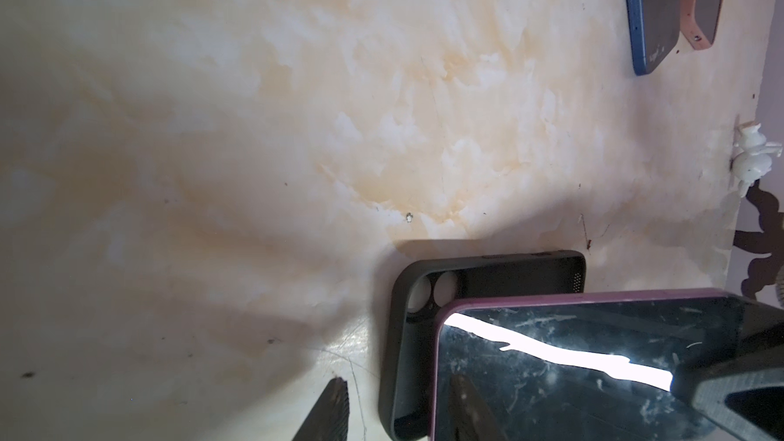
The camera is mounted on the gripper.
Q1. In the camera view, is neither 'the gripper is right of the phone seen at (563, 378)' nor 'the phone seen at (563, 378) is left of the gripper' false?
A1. no

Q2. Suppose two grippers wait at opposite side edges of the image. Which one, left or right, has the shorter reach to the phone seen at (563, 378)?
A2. right

